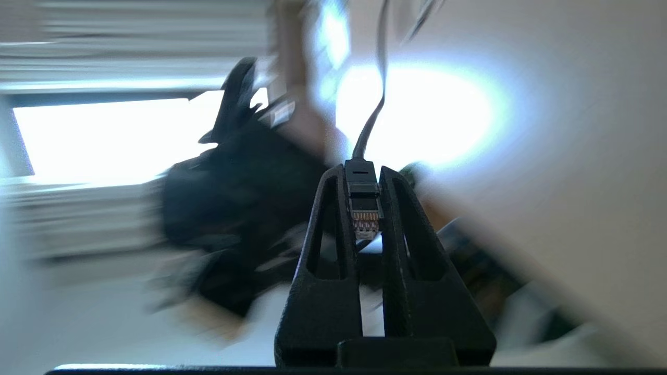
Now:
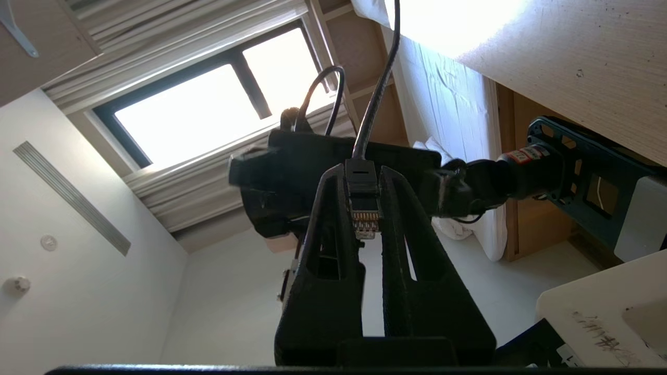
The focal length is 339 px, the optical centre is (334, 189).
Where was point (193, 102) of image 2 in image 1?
[125, 125]
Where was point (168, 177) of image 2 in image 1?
[62, 193]
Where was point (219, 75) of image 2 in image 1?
[164, 108]
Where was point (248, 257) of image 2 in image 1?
[125, 306]
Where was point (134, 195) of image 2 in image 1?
[8, 203]
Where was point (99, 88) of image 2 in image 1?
[19, 77]
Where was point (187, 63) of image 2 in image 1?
[135, 87]
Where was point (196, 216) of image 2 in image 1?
[79, 245]
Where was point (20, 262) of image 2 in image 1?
out of view
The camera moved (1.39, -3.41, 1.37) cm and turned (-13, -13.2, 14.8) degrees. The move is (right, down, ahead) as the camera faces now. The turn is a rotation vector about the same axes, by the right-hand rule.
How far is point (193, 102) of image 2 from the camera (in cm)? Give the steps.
In image 1: (125, 125)
Lens distortion: small
With the camera's turn undone = (125, 125) rotated by (13, 13.2, -14.8) degrees = (195, 97)
Disparity in y = 97 - 102 = -5 px, too small to triangulate
Estimated depth: about 276.5 cm
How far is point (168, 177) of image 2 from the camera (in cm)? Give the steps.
In image 1: (62, 193)
Lens distortion: small
With the camera's turn undone = (62, 193) rotated by (13, 13.2, -14.8) degrees = (170, 172)
Disparity in y = 172 - 177 = -5 px, too small to triangulate
Estimated depth: about 290.8 cm
